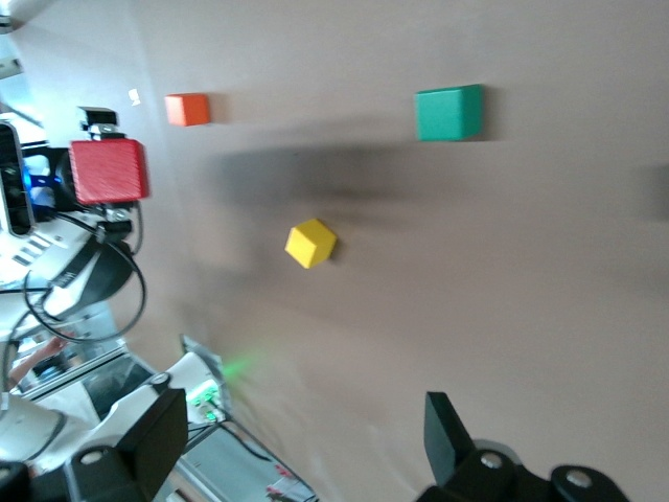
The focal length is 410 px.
**Question:** Which object lies further away from the lens, the point at 36,225 or the point at 322,93? Reply in plain English.
**Answer:** It's the point at 322,93.

**Question:** Say the depth of the point at 170,119. Reply in plain English.
**Answer:** Roughly 72.2 centimetres from the viewpoint.

**Question:** From the point at 155,192, how far is the point at 170,119? Reply in plain English.
**Answer:** Best guess: 29.9 centimetres.

**Question:** How far back from the lens is the point at 155,192? Reply in plain English.
**Answer:** The point at 155,192 sits about 96.8 centimetres away.

**Question:** Estimate the true distance between the point at 527,114 and the point at 72,428. Reply in plain English.
**Answer:** About 93.4 centimetres apart.

